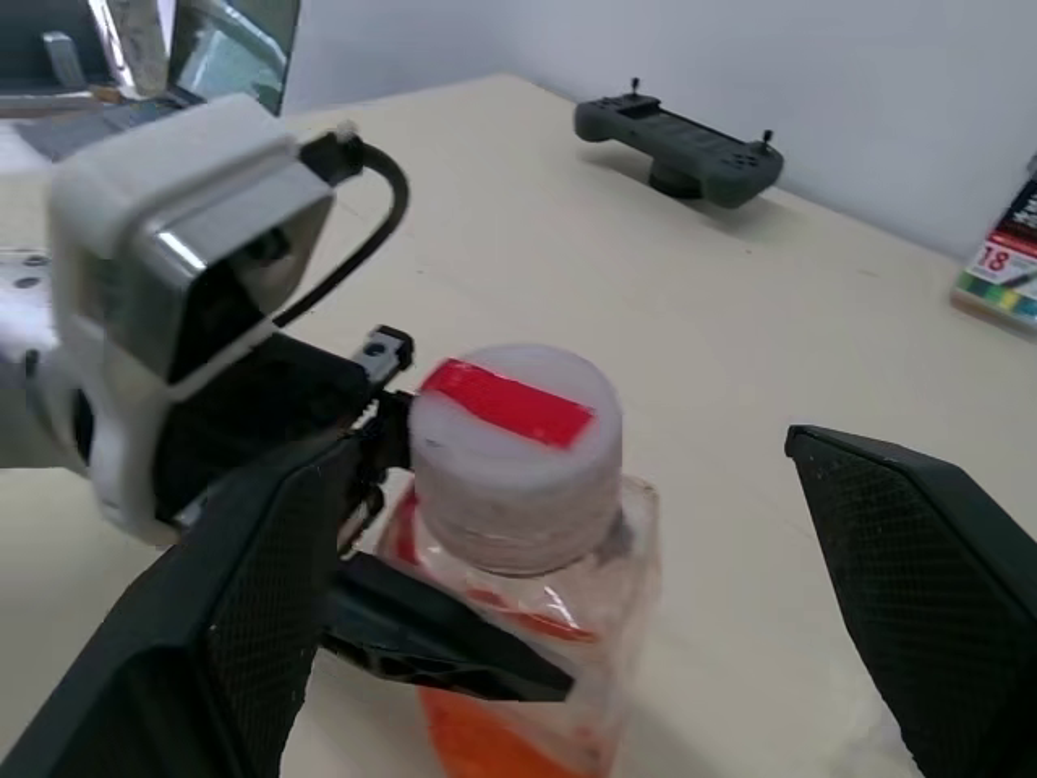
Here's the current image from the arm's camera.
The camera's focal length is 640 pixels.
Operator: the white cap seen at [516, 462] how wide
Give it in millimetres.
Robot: 38 mm
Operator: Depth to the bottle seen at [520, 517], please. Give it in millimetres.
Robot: 110 mm
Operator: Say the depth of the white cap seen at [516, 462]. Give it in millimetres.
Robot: 108 mm
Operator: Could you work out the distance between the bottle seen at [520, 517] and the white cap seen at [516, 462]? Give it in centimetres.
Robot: 1.0 cm
